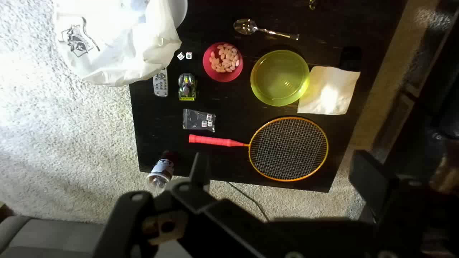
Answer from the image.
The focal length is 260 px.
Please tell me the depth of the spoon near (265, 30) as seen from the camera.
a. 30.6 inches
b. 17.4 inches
a
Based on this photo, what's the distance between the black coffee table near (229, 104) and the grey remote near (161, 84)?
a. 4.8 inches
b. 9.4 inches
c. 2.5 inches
b
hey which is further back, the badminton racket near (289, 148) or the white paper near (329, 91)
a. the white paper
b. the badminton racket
b
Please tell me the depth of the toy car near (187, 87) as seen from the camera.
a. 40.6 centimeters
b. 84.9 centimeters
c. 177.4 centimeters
b
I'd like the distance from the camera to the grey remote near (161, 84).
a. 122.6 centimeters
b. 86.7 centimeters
b
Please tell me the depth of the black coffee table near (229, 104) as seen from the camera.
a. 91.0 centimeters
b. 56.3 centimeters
a
